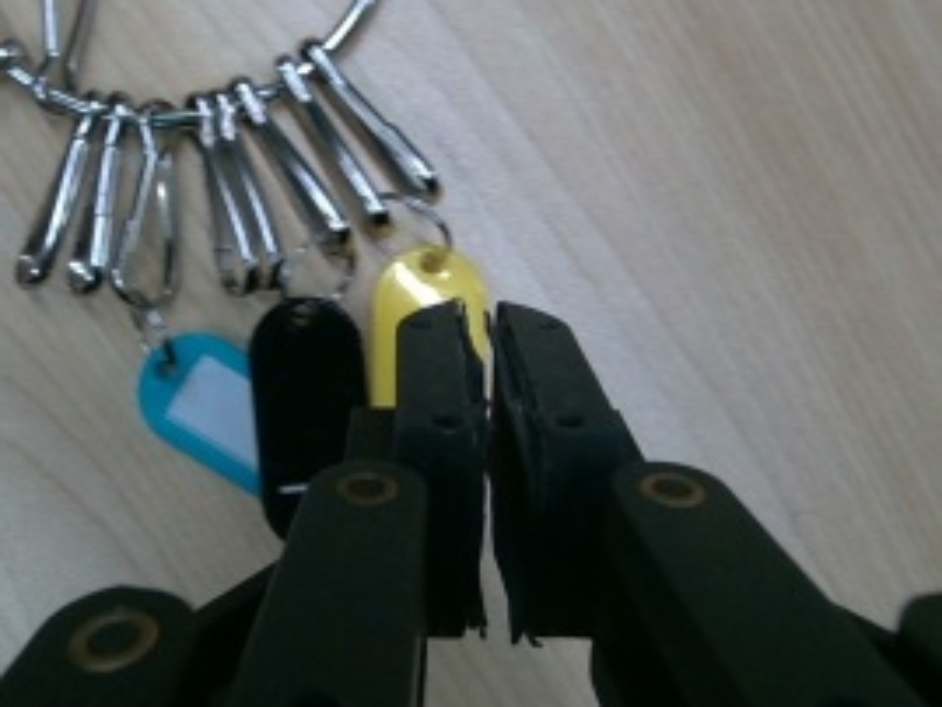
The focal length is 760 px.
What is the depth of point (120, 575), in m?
0.145
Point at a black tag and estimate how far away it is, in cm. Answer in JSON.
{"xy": [306, 386], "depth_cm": 14.1}
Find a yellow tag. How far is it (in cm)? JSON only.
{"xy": [425, 285], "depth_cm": 14.4}
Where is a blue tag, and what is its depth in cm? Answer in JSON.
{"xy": [197, 407], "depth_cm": 14.3}
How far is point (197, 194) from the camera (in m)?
0.147
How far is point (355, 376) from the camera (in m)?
0.142
